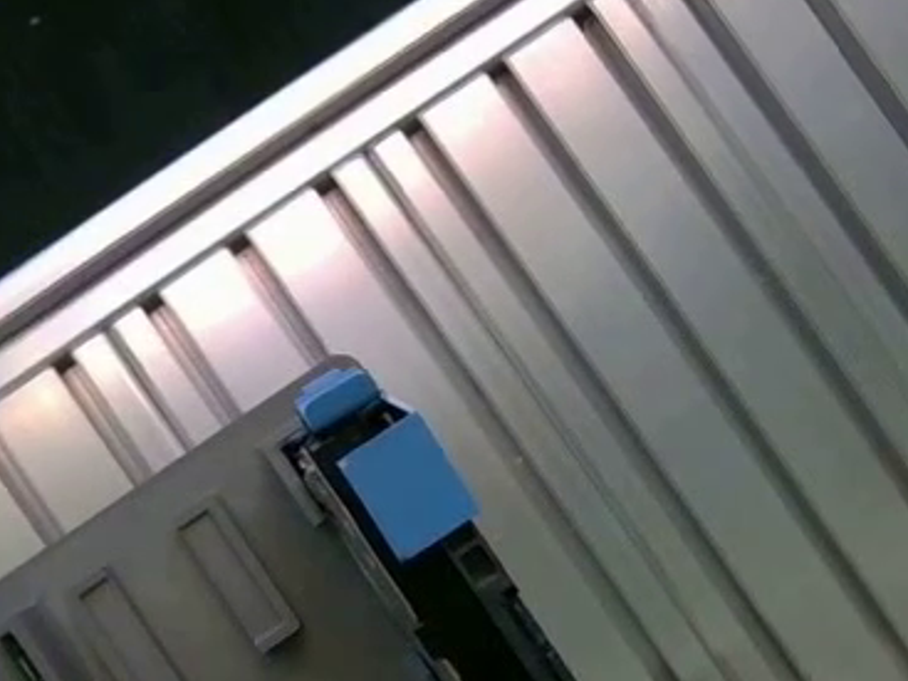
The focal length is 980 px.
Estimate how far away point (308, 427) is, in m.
0.207
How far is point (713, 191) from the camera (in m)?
0.373
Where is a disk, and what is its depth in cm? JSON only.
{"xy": [486, 620], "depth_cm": 21.2}
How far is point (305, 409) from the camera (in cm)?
20.5
